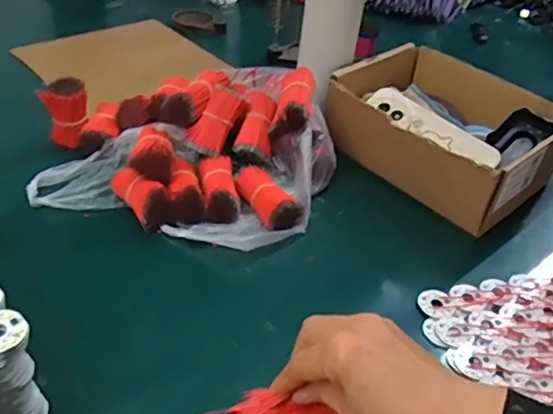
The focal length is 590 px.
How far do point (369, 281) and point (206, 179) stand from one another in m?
0.180

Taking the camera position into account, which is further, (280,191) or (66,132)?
(66,132)

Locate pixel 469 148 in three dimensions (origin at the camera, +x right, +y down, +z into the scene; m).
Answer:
(0.200, -0.060, 0.612)

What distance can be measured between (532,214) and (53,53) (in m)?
0.623

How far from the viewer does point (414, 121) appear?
639 millimetres

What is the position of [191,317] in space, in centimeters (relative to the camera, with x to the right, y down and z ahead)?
(-6.8, 8.8, 47.1)

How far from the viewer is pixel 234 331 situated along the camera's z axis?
464 millimetres

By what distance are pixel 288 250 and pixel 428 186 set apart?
16.1 centimetres

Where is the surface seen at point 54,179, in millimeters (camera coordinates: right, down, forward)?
(-213, -27, 570)

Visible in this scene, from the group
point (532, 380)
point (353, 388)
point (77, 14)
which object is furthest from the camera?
point (77, 14)

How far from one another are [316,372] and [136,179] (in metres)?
0.273

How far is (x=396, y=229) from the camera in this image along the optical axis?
1.895 ft

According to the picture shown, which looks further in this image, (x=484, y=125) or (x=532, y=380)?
(x=484, y=125)

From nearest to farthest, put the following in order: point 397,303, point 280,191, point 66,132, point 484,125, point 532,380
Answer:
point 532,380 < point 397,303 < point 280,191 < point 66,132 < point 484,125

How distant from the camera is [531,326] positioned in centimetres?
48.5

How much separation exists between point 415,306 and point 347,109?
0.227m

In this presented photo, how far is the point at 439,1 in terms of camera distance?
101.5 cm

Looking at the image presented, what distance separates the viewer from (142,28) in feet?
2.830

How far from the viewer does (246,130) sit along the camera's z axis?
0.592 meters

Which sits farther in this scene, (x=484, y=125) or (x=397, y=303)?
(x=484, y=125)

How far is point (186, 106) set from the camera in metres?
0.576

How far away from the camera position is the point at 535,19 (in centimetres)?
111.0

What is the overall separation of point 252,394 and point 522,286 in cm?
26.4
